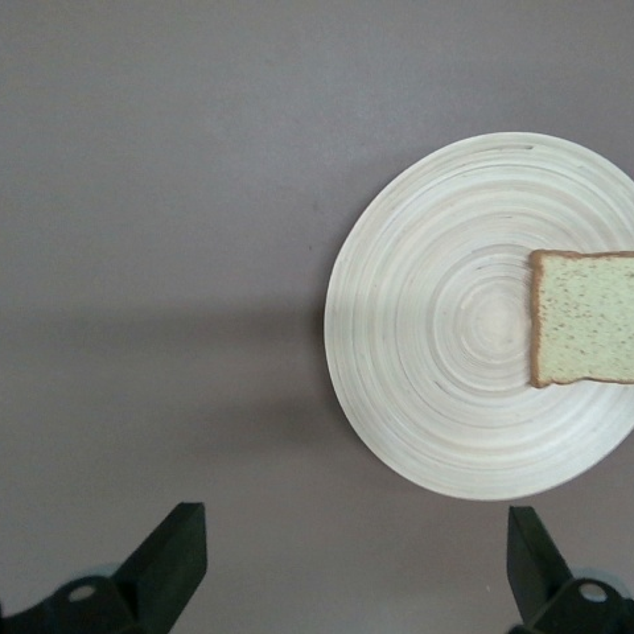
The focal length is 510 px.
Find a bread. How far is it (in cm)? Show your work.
Pixel: (626, 316)
Opposite edges: (622, 252), (622, 382)
Apparent span = 382 − 252 = 130 px
Physical span ≈ 10.7 cm
Distance = focal length × physical span / apparent span = 510 × 10.7 / 130 = 42.0 cm
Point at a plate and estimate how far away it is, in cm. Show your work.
Pixel: (429, 320)
Opposite edges: (478, 498), (514, 132)
Apparent span = √((514 − 478)² + (498 − 132)²) = 368 px
Physical span ≈ 29.9 cm
Distance = focal length × physical span / apparent span = 510 × 29.9 / 368 = 41.4 cm
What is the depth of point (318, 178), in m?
0.40
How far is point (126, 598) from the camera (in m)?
0.11
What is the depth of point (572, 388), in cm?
44.9
